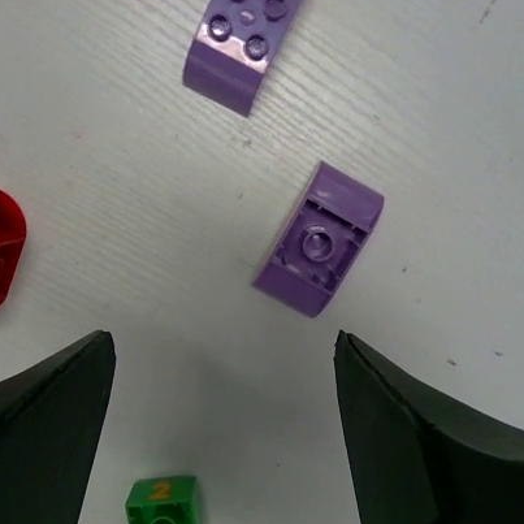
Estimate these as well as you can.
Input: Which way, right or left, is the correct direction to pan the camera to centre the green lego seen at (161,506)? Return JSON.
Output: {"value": "left"}
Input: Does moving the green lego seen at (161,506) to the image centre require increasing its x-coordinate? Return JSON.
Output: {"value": "yes"}
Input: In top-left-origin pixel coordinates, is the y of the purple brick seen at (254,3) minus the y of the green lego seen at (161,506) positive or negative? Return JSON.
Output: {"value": "negative"}
